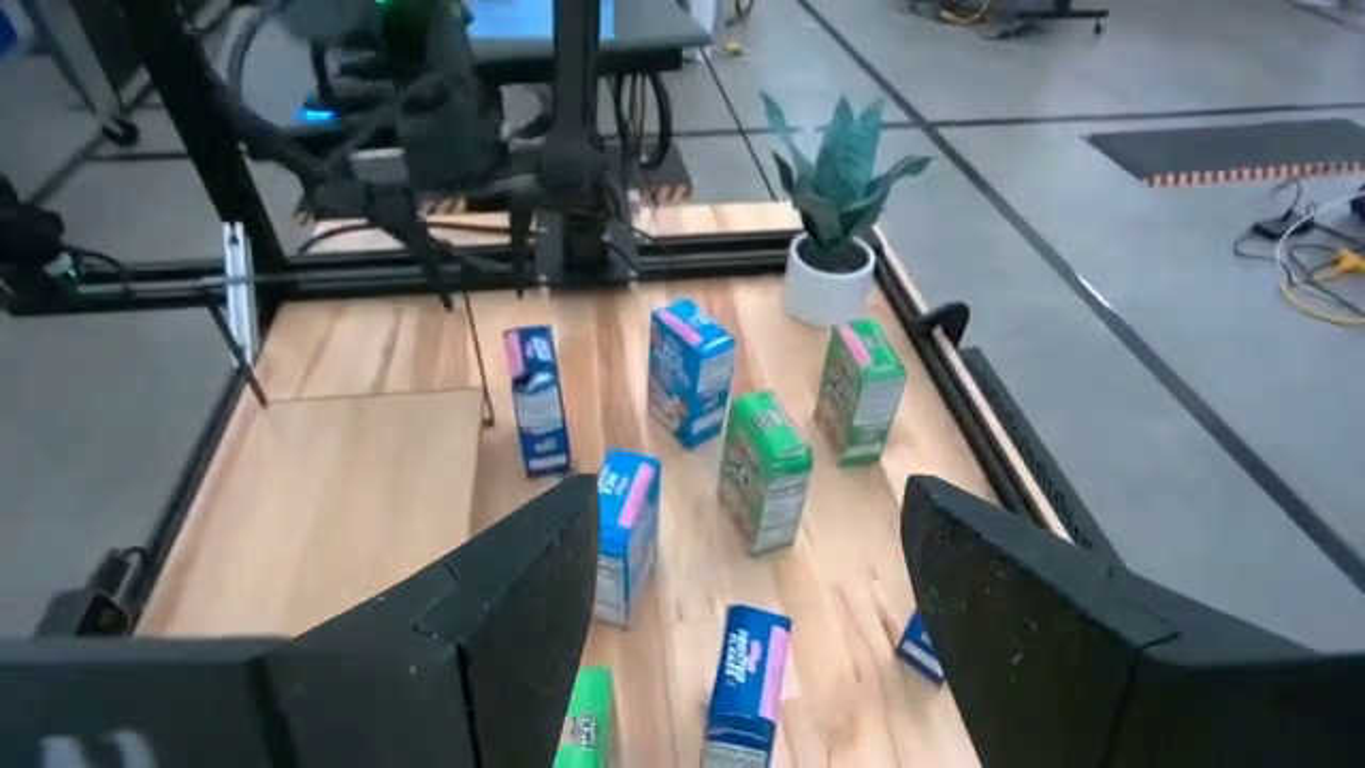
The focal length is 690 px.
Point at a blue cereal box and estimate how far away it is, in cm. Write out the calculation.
Position in the image: (747, 694)
Opposite edges: (715, 685), (778, 694)
Apparent size = √((778 - 715)² + (694 - 685)²) = 64 px
Actual size ≈ 3.5 cm
Depth = focal length · actual size / apparent size = 690 · 3.5 / 64 = 37.7 cm
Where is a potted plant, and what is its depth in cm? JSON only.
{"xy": [837, 193], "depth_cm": 74.3}
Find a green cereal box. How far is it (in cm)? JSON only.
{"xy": [764, 461], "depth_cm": 51.9}
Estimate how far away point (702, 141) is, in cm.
325.3
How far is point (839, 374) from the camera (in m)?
0.639
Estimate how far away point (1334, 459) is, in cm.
197.0
